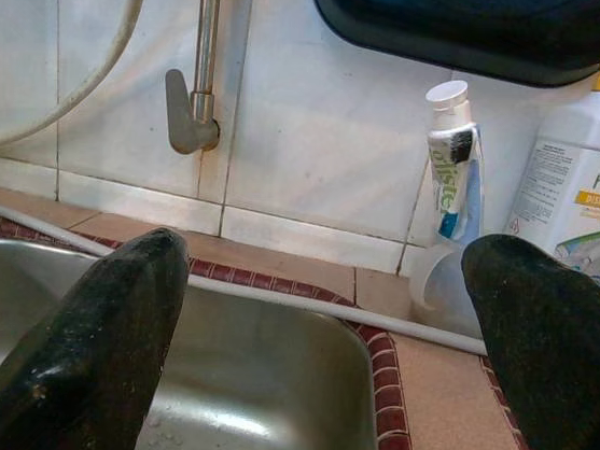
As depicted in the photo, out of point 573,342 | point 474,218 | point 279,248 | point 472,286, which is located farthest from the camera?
point 279,248

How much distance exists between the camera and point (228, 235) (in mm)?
452

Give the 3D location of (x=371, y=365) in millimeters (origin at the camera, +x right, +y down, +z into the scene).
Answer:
(50, 99, 307)

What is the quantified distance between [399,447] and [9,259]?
0.359 meters

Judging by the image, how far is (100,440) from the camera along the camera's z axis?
0.198ft

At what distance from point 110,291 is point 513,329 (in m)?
0.072

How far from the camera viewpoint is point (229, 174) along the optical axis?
0.436 metres

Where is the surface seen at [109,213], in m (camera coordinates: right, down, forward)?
(-0.205, -0.012, 0.457)

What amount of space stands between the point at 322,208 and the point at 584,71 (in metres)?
0.247

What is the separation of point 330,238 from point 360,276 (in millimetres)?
49

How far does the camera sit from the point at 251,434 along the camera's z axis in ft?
1.282

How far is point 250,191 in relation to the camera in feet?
1.441

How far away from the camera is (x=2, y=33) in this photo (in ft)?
1.378

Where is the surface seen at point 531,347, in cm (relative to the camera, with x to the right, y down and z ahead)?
(4.1, 2.2, 7.7)

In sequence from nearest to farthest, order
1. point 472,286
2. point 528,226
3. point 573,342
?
point 573,342, point 472,286, point 528,226

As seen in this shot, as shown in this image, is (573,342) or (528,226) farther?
(528,226)

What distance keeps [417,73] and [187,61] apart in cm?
21.6

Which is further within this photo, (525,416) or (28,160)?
(28,160)

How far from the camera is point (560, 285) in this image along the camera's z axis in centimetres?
7.4

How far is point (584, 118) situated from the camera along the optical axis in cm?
33.1

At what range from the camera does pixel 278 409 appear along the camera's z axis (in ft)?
1.276

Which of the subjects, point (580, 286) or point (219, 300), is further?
point (219, 300)

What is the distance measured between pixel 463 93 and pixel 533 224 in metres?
0.136
